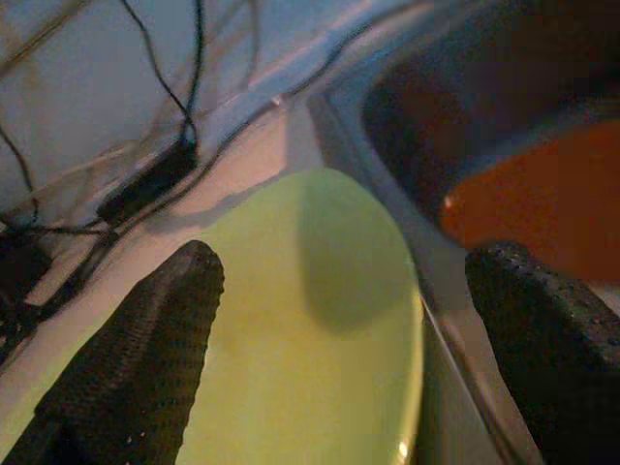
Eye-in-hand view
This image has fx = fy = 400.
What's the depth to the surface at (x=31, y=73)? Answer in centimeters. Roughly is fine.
42 centimeters.
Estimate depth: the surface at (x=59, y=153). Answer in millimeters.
475 millimeters.
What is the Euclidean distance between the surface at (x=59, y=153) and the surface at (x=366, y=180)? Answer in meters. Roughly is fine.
0.43 meters.
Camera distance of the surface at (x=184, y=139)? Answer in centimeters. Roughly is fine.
45 centimeters.
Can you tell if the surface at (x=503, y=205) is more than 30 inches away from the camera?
No.
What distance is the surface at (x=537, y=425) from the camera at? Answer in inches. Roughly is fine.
3 inches.
